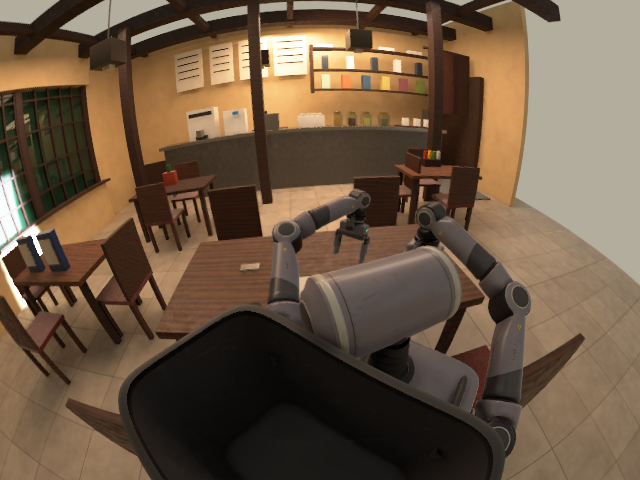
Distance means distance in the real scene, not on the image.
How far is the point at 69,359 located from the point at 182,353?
8.511ft

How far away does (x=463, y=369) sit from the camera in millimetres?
369

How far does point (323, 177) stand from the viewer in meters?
5.144

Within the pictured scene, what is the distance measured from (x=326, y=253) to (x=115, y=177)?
19.471ft

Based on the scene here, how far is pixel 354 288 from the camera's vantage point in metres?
0.310

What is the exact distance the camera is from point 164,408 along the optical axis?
245 millimetres

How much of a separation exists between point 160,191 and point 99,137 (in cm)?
352.9

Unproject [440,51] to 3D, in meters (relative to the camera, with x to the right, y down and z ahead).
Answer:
(1.935, -3.027, 3.005)

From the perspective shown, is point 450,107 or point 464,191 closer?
point 464,191

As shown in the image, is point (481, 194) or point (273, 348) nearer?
point (273, 348)

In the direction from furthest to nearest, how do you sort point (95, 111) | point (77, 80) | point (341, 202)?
point (95, 111) → point (77, 80) → point (341, 202)

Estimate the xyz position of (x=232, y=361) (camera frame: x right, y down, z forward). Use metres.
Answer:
(-0.131, 0.182, 0.339)

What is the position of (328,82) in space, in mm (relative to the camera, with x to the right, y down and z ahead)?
(180, -3340, 4721)

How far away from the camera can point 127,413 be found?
174 mm

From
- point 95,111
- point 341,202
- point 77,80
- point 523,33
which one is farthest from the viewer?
point 95,111

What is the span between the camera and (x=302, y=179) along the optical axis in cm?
511.5

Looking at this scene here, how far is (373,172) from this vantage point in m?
5.200

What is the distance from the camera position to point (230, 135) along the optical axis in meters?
4.472

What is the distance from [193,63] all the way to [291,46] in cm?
232.8

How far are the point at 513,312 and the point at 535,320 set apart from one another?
2.132 m

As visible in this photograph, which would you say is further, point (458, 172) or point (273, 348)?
point (458, 172)

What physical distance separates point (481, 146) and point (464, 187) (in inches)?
113.25

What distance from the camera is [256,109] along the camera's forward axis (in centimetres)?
361.3
